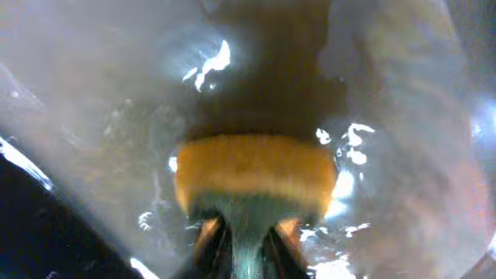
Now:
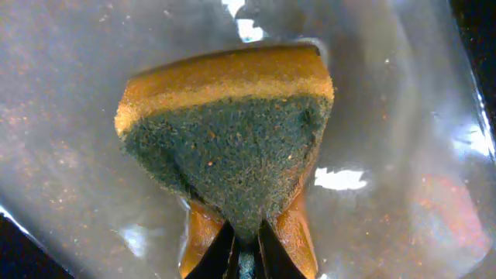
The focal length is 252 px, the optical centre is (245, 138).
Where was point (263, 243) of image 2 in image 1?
on the gripper
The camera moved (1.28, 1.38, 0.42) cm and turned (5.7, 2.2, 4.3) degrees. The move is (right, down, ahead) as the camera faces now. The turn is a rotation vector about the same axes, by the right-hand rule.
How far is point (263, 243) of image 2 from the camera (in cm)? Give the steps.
Match in image 1: it moves with the camera, so can't triangulate
Depth by eye ≈ 6.9 cm
